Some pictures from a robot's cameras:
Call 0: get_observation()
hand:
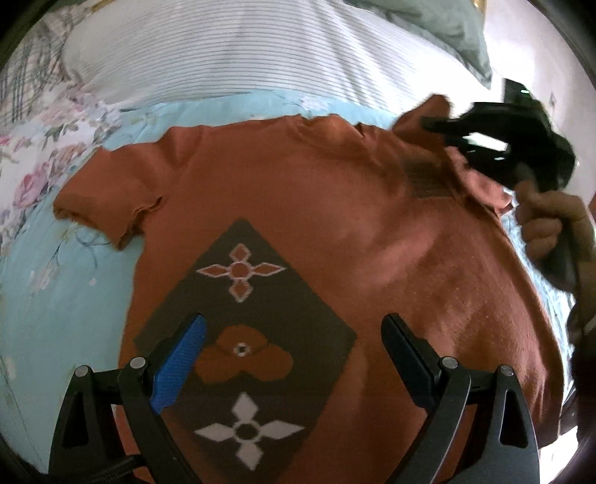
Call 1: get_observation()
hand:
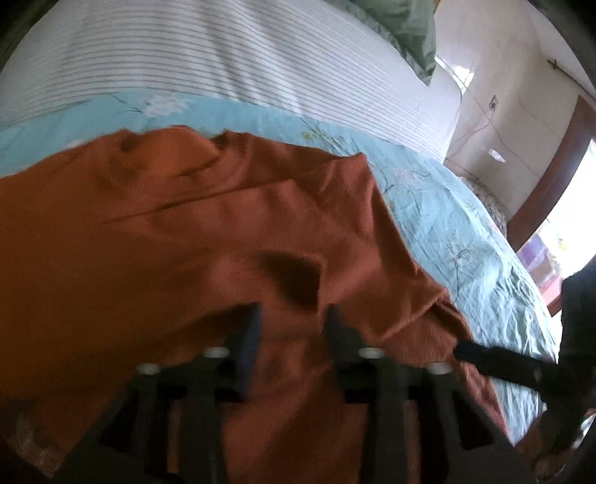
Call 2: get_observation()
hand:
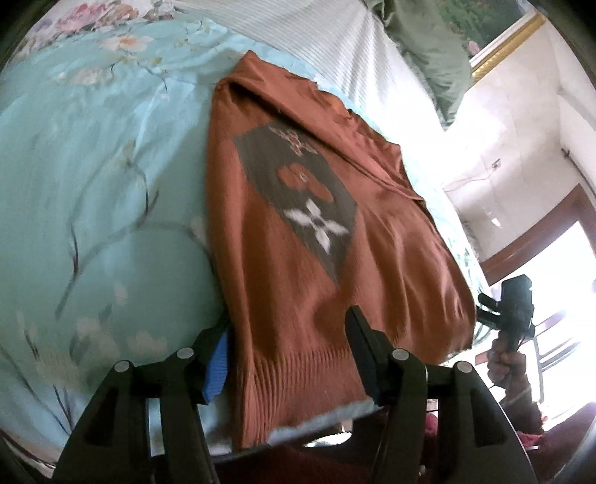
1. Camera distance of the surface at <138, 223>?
Roughly 9.9 centimeters.
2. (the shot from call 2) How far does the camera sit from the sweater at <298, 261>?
About 15.2 centimeters from the camera.
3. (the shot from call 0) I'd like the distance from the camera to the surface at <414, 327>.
It's roughly 17.0 centimeters from the lens.
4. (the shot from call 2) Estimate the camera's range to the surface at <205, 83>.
That's 21.4 centimeters.
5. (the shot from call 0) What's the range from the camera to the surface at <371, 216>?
Estimated at 25.4 centimeters.
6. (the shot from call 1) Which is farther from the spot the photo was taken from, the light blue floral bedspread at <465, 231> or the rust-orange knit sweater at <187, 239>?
I'd go with the light blue floral bedspread.
